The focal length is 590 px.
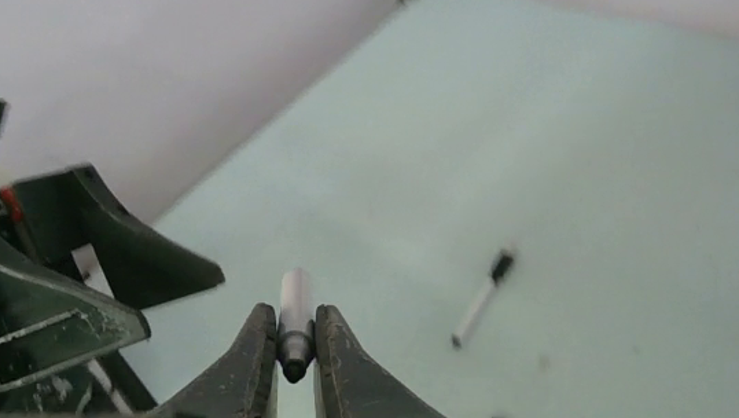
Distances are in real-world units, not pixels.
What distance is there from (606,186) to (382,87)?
32.9cm

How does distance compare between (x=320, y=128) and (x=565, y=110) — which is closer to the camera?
(x=565, y=110)

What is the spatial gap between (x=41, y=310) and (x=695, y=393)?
45.3cm

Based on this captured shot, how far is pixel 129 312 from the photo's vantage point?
255mm

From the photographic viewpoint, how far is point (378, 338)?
0.558m

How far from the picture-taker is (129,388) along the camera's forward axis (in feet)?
1.928

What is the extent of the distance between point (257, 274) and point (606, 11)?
54.1cm

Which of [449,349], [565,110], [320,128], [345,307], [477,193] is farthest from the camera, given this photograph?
[320,128]

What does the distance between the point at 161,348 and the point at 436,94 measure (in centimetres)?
45.5

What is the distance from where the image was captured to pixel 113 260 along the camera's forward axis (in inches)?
13.57

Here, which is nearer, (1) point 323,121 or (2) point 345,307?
(2) point 345,307

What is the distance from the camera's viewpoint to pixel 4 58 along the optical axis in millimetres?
632

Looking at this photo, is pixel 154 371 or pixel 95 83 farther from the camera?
pixel 95 83

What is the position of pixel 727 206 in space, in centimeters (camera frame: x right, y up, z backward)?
(31.4, 0.1, -56.1)

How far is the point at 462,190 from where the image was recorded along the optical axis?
0.654m

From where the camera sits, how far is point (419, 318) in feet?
1.846

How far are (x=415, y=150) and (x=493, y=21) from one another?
0.819 ft

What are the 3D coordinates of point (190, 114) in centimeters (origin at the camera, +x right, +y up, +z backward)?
(-25.7, 13.4, -83.1)

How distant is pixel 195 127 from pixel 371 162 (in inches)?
11.36

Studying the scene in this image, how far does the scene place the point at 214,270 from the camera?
0.339 metres

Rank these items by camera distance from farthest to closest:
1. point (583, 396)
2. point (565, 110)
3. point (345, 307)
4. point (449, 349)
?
point (565, 110) → point (345, 307) → point (449, 349) → point (583, 396)

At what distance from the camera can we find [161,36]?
75.5 cm

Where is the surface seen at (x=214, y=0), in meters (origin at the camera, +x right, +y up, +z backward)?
(-0.208, 0.278, -0.789)
